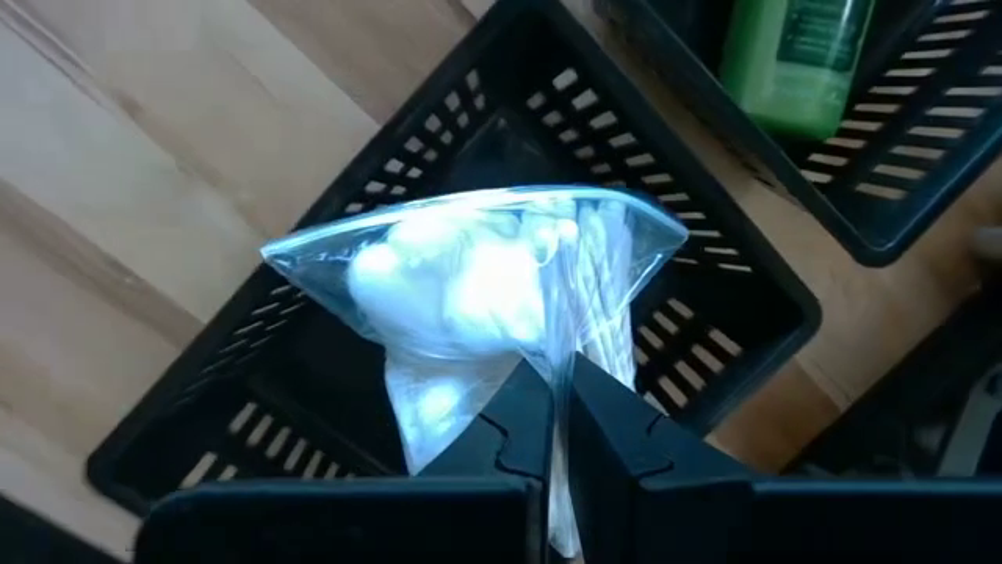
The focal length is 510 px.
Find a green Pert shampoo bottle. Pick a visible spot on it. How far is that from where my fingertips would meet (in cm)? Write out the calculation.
Where the fingertips would meet: at (559, 367), depth ~ 10.9 cm
Green Pert shampoo bottle: at (794, 38), depth ~ 13.7 cm
Forward = object depth - fingertip depth = 13.7 - 10.9 = 2.8 cm
Right of the fingertips ~ 6.7 cm
Down from the fingertips ~ -8.5 cm
Straight-line distance = sqrt(forward**2 + right**2 + down**2) = sqrt(2.8**2 + 6.7**2 + (-8.5)**2) = 11.2 cm
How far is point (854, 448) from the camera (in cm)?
19.2
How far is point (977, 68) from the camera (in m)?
0.139
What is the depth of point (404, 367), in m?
0.121
